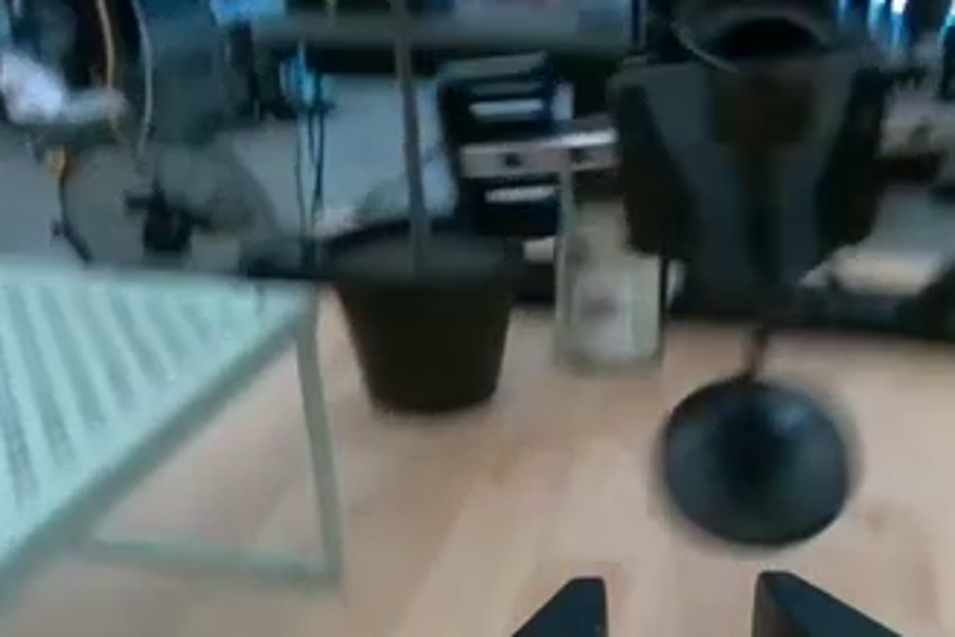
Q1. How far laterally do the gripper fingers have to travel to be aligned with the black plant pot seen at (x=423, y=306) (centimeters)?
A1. left: 9.9

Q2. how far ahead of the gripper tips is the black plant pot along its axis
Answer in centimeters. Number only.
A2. 41.1

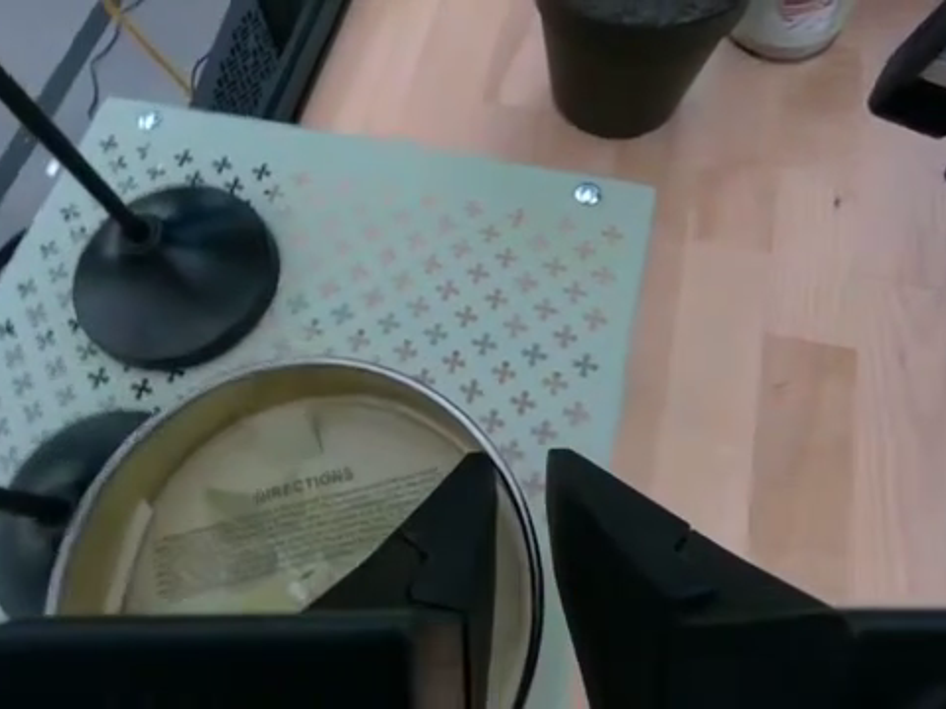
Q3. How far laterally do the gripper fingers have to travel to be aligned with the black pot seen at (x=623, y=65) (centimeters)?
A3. right: 7.4

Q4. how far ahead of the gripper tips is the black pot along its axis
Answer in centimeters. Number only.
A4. 26.0

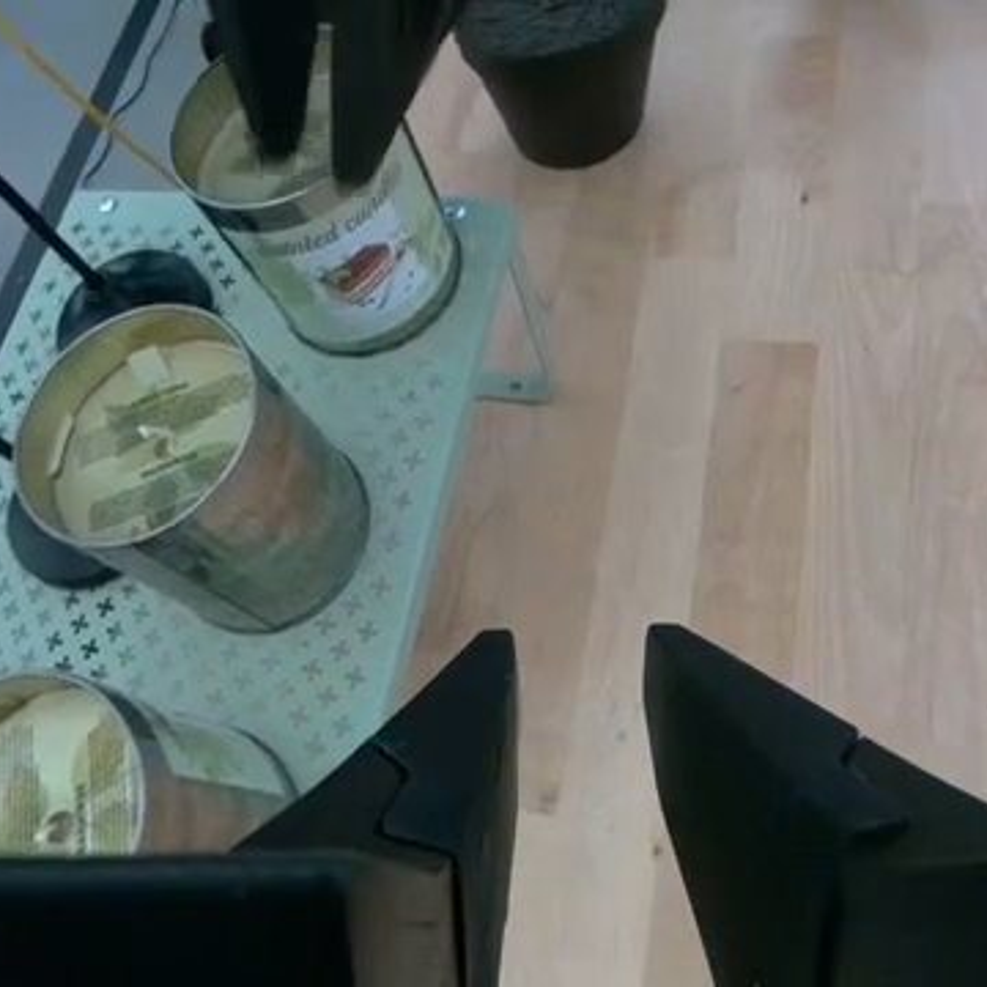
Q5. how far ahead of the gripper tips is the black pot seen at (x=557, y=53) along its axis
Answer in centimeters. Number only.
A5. 39.0

